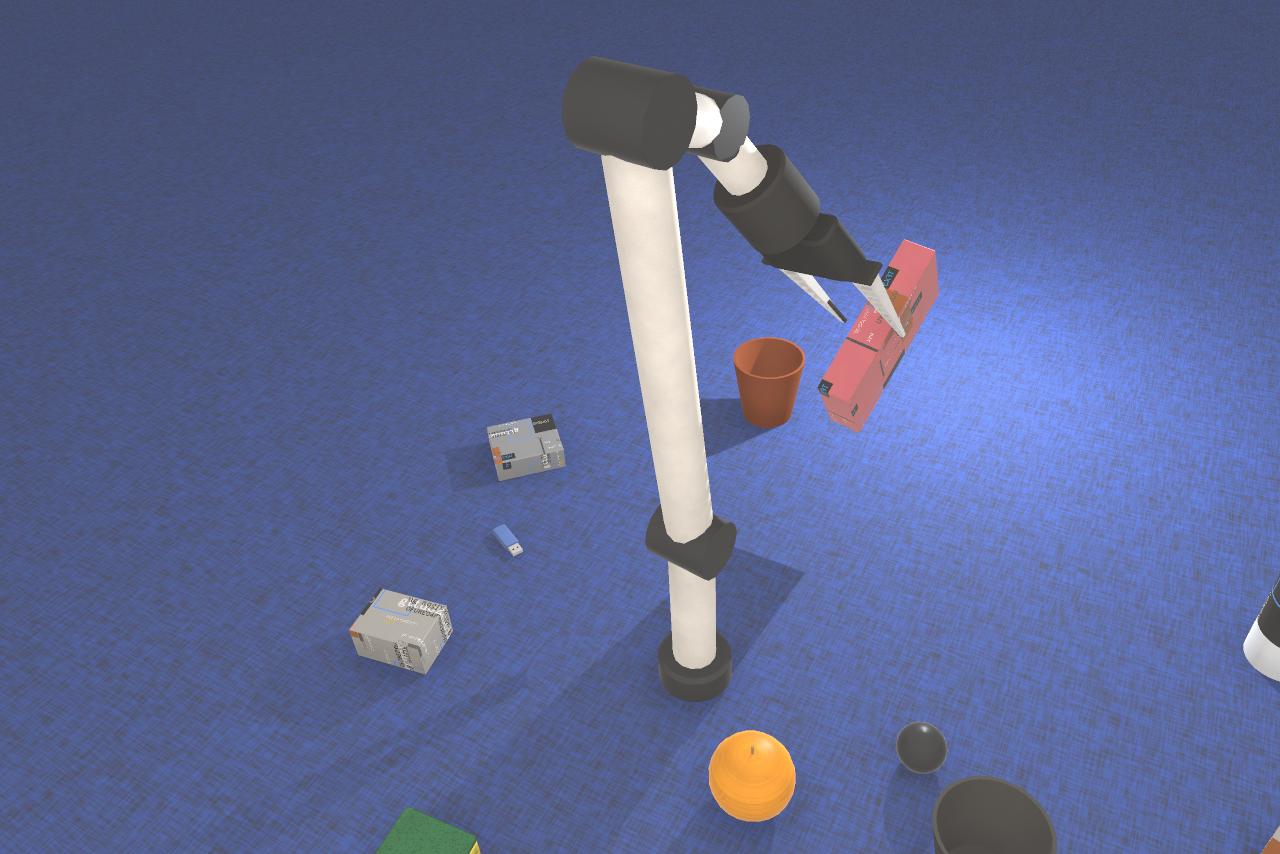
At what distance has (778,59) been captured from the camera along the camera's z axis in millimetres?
2227

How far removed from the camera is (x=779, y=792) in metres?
0.81

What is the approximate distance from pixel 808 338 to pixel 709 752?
665mm

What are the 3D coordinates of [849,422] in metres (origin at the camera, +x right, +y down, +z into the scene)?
(0.218, -0.005, 1.034)

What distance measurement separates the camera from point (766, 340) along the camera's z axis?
1.24 m

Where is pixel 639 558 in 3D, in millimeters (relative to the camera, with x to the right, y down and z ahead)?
(-1, 143, 1079)

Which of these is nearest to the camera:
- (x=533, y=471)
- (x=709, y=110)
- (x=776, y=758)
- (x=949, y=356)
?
(x=709, y=110)

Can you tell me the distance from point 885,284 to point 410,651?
23.23 inches

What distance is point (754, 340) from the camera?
123.6cm

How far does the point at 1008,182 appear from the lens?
171.0 cm

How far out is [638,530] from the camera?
111.2 cm

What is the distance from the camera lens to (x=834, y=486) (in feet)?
3.77

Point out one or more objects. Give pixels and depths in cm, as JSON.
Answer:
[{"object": "plug", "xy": [507, 539], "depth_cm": 110.0}]

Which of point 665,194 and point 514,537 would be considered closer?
point 665,194

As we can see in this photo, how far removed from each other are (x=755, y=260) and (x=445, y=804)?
3.184 ft

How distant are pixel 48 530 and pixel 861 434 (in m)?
0.97

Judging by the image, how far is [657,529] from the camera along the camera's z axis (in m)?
0.83

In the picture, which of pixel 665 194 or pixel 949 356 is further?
pixel 949 356
